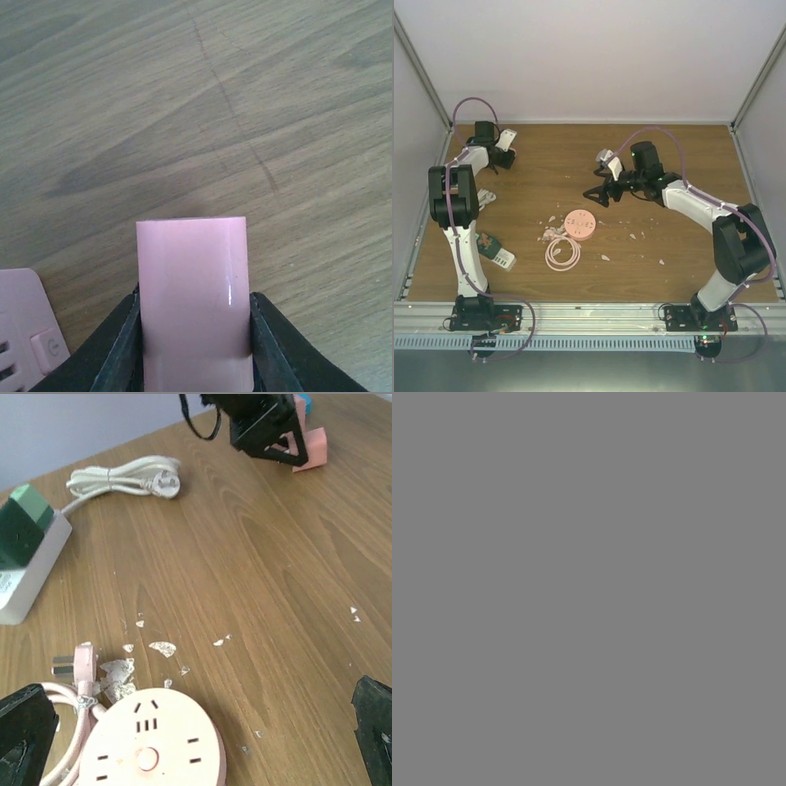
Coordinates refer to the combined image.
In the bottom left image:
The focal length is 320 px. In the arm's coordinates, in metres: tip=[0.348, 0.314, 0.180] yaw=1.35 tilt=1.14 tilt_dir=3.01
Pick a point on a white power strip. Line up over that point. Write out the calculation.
White power strip: at (17, 586)
Where the gripper would land: (246, 782)
Error right in the picture ≈ -0.231 m
Error up in the picture ≈ 0.187 m
Picture right, in the arm's axes = (cos(yaw), sin(yaw)) = (cos(1.35), sin(1.35)) = (0.219, 0.976)
Picture up, in the arm's axes = (-sin(yaw), cos(yaw)) = (-0.976, 0.219)
Move = error right * picture right + error up * picture up = -0.231 * (0.219, 0.976) + 0.187 * (-0.976, 0.219) = (-0.233, -0.185) m
New position = tip + move = (0.348, 0.314) + (-0.233, -0.185) = (0.115, 0.129) m
Length of the move = sqrt((-0.233)^2 + (-0.185)^2) = 0.298 m
Lined up already (within 0.02 m)? 0.298 >= 0.02, so no
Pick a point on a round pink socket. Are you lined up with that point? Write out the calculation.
Round pink socket: at (156, 745)
Where the gripper would land: (246, 782)
Error right in the picture ≈ -0.059 m
Error up in the picture ≈ 0.021 m
Picture right, in the arm's axes = (cos(yaw), sin(yaw)) = (cos(1.35), sin(1.35)) = (0.219, 0.976)
Picture up, in the arm's axes = (-sin(yaw), cos(yaw)) = (-0.976, 0.219)
Move = error right * picture right + error up * picture up = -0.059 * (0.219, 0.976) + 0.021 * (-0.976, 0.219) = (-0.033, -0.053) m
New position = tip + move = (0.348, 0.314) + (-0.033, -0.053) = (0.315, 0.261) m
Length of the move = sqrt((-0.033)^2 + (-0.053)^2) = 0.062 m
Lined up (within 0.02 m)? 0.062 >= 0.02, so no
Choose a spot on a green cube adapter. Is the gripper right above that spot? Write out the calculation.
Green cube adapter: at (1, 528)
Where the gripper would land: (246, 782)
Error right in the picture ≈ -0.224 m
Error up in the picture ≈ 0.218 m
Picture right, in the arm's axes = (cos(yaw), sin(yaw)) = (cos(1.35), sin(1.35)) = (0.219, 0.976)
Picture up, in the arm's axes = (-sin(yaw), cos(yaw)) = (-0.976, 0.219)
Move = error right * picture right + error up * picture up = -0.224 * (0.219, 0.976) + 0.218 * (-0.976, 0.219) = (-0.262, -0.171) m
New position = tip + move = (0.348, 0.314) + (-0.262, -0.171) = (0.086, 0.143) m
Length of the move = sqrt((-0.262)^2 + (-0.171)^2) = 0.313 m
Lined up (within 0.02 m)? 0.313 >= 0.02, so no
